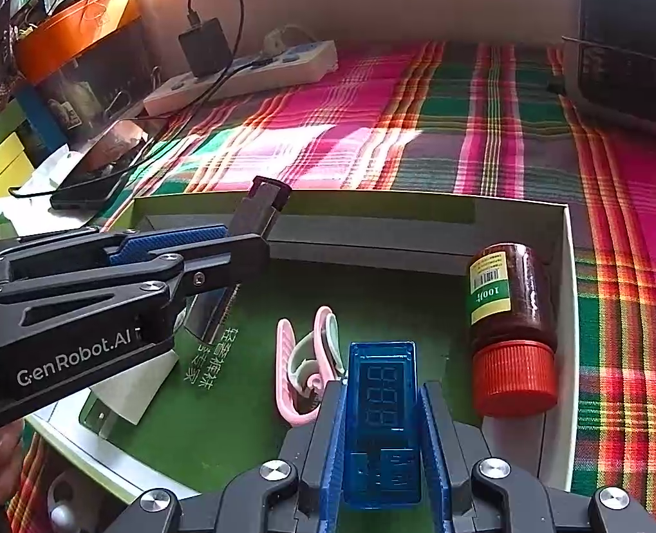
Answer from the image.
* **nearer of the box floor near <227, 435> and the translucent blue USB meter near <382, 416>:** The translucent blue USB meter.
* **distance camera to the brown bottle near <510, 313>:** 11.4 cm.
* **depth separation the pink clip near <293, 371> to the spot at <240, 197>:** 5.6 cm.
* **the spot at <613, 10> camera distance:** 16.7 cm.
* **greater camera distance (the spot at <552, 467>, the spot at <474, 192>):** The spot at <474, 192>.
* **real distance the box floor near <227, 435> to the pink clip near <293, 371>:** 4.1 cm.
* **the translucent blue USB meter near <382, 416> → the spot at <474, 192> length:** 14.6 cm.
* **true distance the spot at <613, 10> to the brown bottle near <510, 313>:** 23.1 cm.
